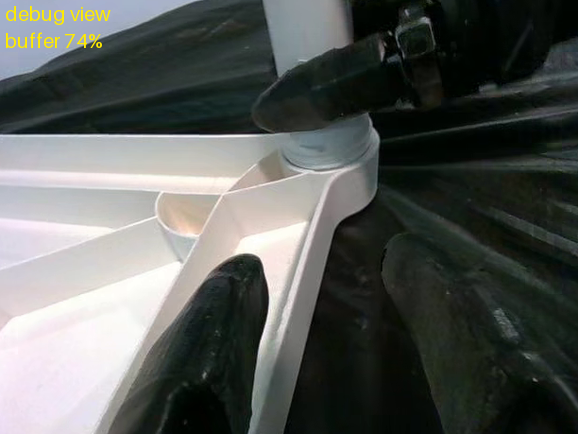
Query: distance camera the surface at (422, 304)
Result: From where the picture was taken, the surface at (422, 304) is about 0.082 meters away.
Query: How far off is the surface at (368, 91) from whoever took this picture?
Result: Measured from the camera, the surface at (368, 91) is 0.127 meters away.
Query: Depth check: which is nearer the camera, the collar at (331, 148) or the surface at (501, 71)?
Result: Of the collar at (331, 148) and the surface at (501, 71), the lower depth value goes to the surface at (501, 71).
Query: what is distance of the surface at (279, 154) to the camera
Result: The distance between the lens and the surface at (279, 154) is 0.191 meters.
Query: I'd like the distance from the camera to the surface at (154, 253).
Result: The surface at (154, 253) sits 0.191 meters from the camera.
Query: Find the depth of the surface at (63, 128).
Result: Looking through the camera, the surface at (63, 128) is about 0.291 meters away.
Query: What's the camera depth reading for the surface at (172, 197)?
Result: Seen from the camera, the surface at (172, 197) lies at a depth of 0.195 meters.
